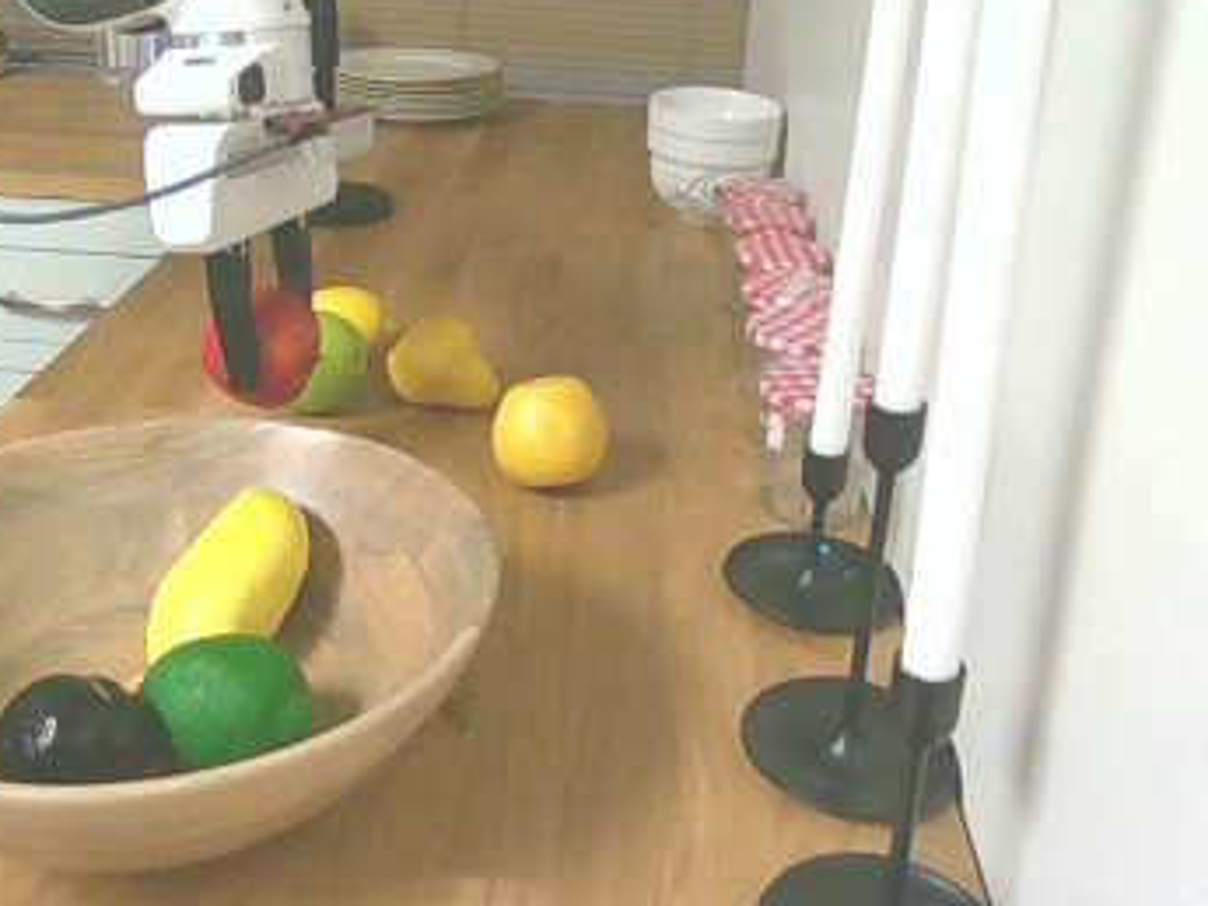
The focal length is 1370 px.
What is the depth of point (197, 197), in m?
0.775
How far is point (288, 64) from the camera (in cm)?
82.9
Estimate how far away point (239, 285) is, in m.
0.832
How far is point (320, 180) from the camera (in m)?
0.927
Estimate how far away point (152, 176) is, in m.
0.781
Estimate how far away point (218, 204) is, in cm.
79.0
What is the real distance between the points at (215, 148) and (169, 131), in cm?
3.0
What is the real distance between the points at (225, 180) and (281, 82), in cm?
7.1
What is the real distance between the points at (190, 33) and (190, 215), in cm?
12.1
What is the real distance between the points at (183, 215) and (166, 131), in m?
0.050
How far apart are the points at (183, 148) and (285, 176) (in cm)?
10.7
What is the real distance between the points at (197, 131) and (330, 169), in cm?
17.5
